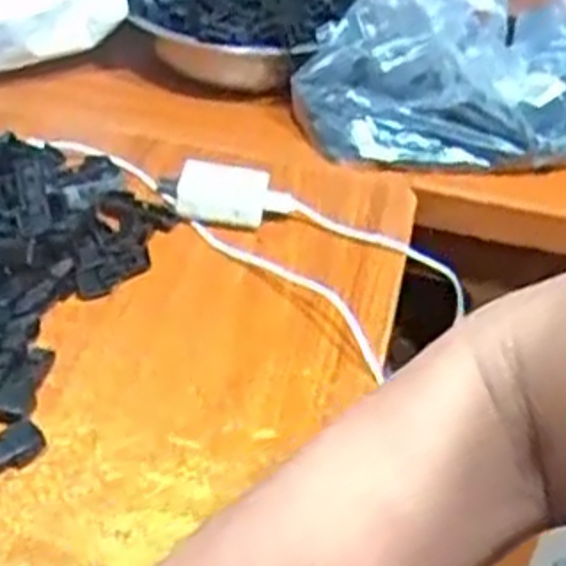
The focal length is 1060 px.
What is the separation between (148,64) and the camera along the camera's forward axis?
820mm

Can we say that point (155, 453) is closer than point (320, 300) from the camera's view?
Yes

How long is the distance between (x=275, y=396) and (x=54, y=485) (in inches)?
4.73

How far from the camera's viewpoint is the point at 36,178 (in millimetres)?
635

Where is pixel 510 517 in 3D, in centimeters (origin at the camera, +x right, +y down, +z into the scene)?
(7.8, 8.0, 37.4)

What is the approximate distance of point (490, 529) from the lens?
371 millimetres

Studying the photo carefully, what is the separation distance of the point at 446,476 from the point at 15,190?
1.155 feet

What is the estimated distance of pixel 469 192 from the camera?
2.424 feet

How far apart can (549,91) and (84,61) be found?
13.83 inches

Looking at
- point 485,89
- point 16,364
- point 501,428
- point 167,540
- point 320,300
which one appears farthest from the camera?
point 485,89

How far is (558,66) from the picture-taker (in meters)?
0.785

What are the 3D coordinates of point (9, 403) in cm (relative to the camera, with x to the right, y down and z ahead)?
(-13.5, 5.9, 52.6)

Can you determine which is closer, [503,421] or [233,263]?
[503,421]

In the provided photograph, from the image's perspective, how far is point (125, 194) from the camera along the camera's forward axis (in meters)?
0.672

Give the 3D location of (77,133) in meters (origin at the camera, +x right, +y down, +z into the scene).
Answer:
(-0.147, -0.106, 0.747)

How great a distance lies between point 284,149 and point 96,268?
0.644ft

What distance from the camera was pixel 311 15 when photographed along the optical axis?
78.6 cm

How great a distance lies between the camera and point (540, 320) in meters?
0.362

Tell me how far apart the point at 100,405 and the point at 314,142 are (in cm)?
29.5

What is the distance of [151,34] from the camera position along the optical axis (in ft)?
2.660

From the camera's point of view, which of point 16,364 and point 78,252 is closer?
point 16,364

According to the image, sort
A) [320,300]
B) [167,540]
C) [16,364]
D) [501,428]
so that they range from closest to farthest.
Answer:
[501,428] < [167,540] < [16,364] < [320,300]

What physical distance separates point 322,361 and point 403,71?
259 mm
